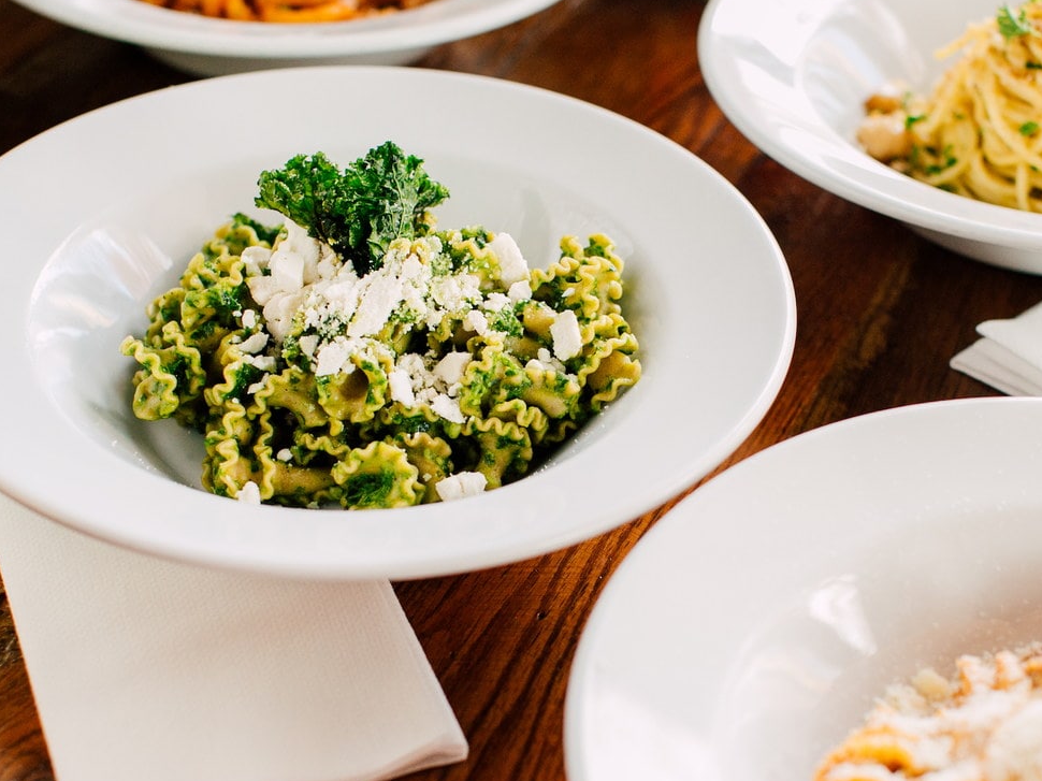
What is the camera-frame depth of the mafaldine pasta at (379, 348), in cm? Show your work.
Edge pixels: (121, 345), (639, 345)
True span across the line of sight ≈ 15.8 cm
Span in pixels = 639 - 121 = 518 px
Focal length ≈ 2010 px
Distance = focal length · true span / span in pixels = 2010 · 15.8 / 518 = 61.3 cm
